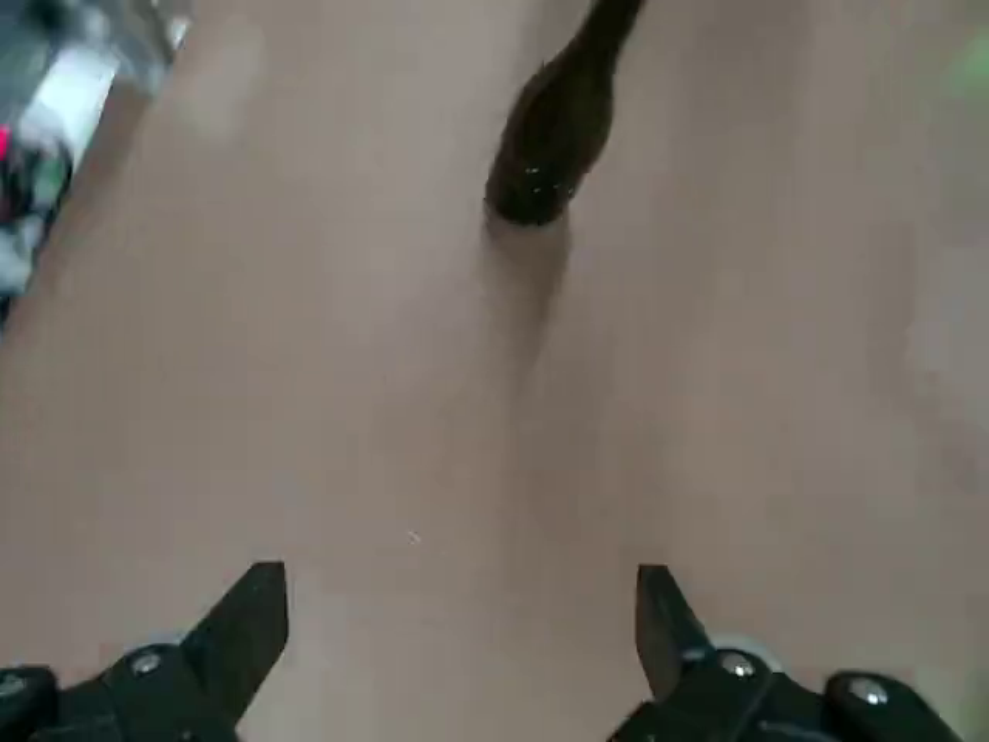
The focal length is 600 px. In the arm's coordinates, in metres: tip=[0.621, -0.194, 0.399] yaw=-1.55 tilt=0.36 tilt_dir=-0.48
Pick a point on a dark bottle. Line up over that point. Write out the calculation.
Dark bottle: pixel (558, 127)
Where the gripper would land: (417, 516)
Gap right in the picture ≈ 0.098 m
Gap up in the picture ≈ 0.302 m
Picture right, in the arm's axes = (cos(yaw), sin(yaw)) = (cos(-1.55), sin(-1.55)) = (0.021, -1.000)
Picture up, in the arm's axes = (-sin(yaw), cos(yaw)) = (1.000, 0.021)
Move = gap right × picture right + gap up × picture up = 0.098 × (0.021, -1.000) + 0.302 × (1.000, 0.021) = (0.304, -0.092) m
Goal = tip + move = (0.621, -0.194) + (0.304, -0.092) = (0.925, -0.286) m
Distance to move = √(0.304² + (-0.092)²) = 0.318 m
Lined up before moving (within 0.02 m)? 0.318 ≥ 0.02, so no
